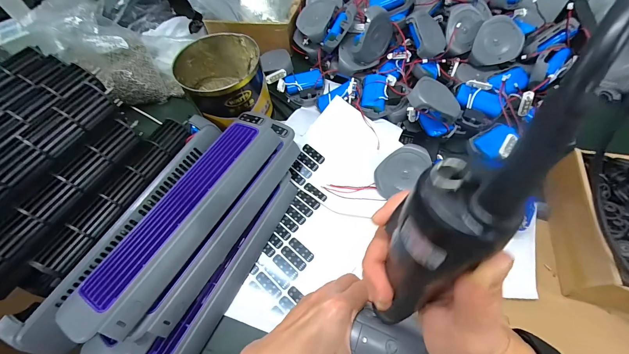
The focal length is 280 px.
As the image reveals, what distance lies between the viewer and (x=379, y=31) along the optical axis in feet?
1.470

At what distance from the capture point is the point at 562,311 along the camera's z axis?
314 millimetres

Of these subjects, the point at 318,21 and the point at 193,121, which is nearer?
the point at 193,121

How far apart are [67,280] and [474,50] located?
2.082 feet

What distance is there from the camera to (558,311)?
0.314 metres

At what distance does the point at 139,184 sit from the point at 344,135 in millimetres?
284

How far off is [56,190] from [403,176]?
0.402m

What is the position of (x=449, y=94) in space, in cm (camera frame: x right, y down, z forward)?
(19.7, -12.1, 41.0)

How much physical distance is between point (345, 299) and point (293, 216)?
0.526ft

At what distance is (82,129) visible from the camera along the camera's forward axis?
317mm

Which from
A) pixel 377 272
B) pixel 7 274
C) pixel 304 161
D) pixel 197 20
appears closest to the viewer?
pixel 377 272

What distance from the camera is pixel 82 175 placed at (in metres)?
0.314

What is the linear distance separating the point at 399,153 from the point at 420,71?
17.3 cm

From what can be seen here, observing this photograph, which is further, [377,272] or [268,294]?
[268,294]

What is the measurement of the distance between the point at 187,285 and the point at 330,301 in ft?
0.511

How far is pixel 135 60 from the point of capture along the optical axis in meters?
0.485

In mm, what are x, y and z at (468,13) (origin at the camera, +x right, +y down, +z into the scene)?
(257, -274, 471)

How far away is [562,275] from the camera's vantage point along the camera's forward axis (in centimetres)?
33.1

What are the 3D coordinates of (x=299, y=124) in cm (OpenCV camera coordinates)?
(-2.5, -8.7, 46.2)

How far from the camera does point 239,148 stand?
352 millimetres

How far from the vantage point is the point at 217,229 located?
12.73 inches

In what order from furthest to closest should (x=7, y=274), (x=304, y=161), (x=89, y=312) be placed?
(x=304, y=161) → (x=7, y=274) → (x=89, y=312)

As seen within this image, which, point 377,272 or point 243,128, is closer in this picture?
point 377,272
